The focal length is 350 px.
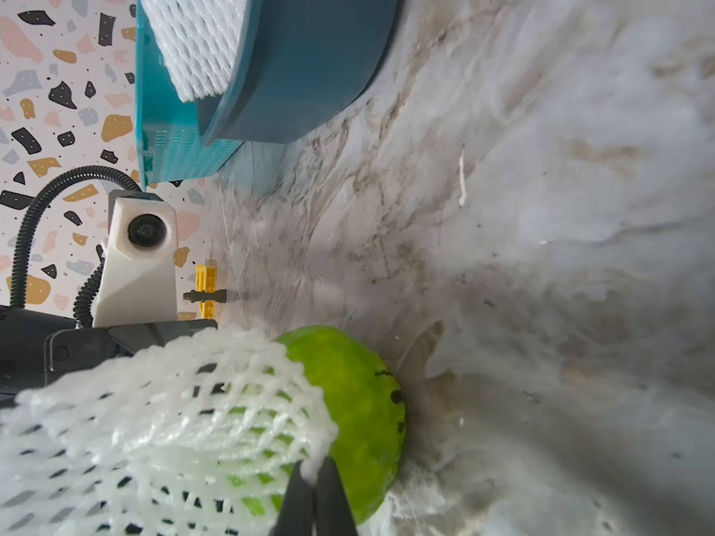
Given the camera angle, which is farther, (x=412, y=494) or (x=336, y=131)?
(x=336, y=131)

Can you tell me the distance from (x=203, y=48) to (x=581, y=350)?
22.0cm

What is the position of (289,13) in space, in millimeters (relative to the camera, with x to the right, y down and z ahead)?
(-25, -83, 123)

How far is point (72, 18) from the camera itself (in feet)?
1.873

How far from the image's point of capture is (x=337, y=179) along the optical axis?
197 millimetres

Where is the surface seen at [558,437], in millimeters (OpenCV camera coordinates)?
(51, 41, 95)

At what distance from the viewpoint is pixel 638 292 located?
0.273ft

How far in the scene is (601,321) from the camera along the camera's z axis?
8.9cm

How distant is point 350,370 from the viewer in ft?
0.410

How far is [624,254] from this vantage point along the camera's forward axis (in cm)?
8.5

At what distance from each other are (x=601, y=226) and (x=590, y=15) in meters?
0.048

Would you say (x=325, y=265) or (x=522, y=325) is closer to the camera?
(x=522, y=325)

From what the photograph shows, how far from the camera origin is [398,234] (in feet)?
0.496

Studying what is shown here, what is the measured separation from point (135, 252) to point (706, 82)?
224mm

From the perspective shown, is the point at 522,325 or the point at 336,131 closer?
the point at 522,325

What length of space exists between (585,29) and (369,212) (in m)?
0.095

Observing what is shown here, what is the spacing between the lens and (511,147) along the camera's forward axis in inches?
4.29

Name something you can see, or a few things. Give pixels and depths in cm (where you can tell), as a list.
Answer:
- apple [356,417]: 11.7 cm
- net [158,453]
